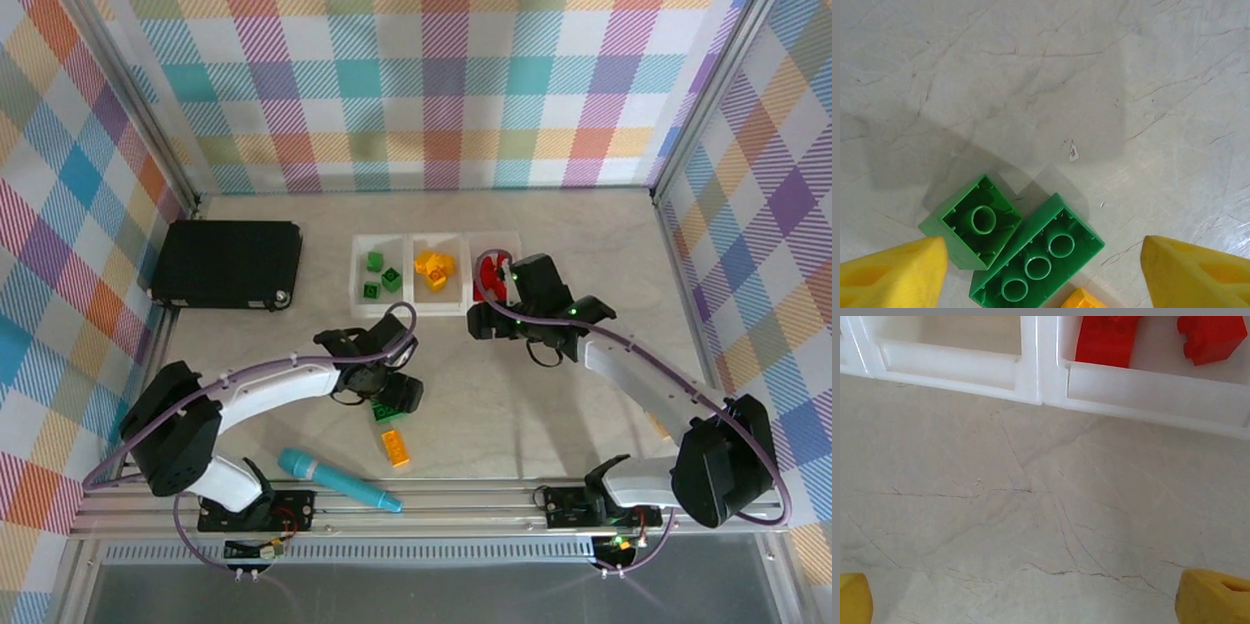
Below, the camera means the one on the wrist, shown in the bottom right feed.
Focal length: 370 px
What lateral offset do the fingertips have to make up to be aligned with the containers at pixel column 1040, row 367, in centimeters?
Right 1.1 centimeters.
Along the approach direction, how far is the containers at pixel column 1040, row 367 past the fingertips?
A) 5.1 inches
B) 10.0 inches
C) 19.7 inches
A) 5.1 inches
